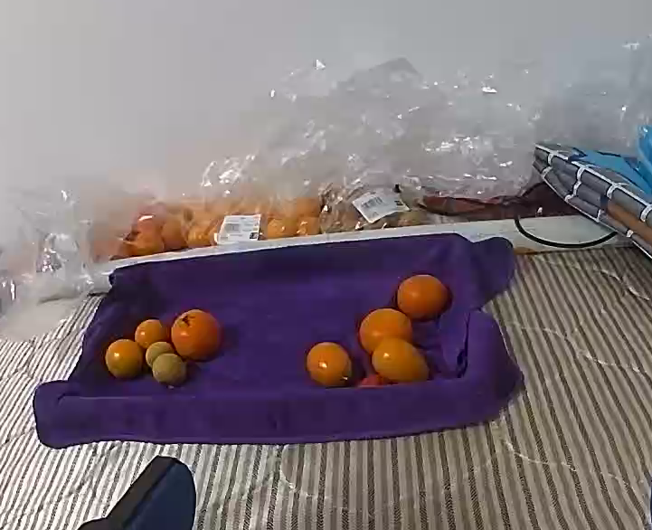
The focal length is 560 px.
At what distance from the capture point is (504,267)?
48.3cm

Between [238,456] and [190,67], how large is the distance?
47.5 centimetres

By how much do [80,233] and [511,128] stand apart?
0.476 metres

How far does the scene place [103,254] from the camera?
58.2 cm

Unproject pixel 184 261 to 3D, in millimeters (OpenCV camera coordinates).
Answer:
(-146, -5, 561)

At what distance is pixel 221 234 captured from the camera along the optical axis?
0.632 m

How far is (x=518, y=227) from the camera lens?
0.513m

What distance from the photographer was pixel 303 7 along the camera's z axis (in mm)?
606

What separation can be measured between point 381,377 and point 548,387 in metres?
0.121

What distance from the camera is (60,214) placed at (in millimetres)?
531

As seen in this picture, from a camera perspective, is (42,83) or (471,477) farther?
(42,83)

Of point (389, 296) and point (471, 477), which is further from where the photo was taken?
point (389, 296)

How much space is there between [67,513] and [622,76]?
72.4 centimetres

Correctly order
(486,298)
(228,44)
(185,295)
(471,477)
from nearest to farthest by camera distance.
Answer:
1. (471,477)
2. (486,298)
3. (185,295)
4. (228,44)

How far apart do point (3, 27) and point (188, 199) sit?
37.4 cm

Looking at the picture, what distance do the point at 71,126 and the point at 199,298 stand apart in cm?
34.0

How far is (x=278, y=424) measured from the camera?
36.8 cm

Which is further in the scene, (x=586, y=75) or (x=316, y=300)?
(x=586, y=75)

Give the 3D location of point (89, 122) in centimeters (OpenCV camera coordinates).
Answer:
(-32.0, -19.0, 68.2)

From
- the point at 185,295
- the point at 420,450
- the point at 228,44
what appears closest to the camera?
the point at 420,450

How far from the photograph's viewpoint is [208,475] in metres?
0.360

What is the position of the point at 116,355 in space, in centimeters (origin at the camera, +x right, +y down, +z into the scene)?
(-18.3, 7.4, 45.3)

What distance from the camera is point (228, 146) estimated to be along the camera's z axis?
0.678 meters
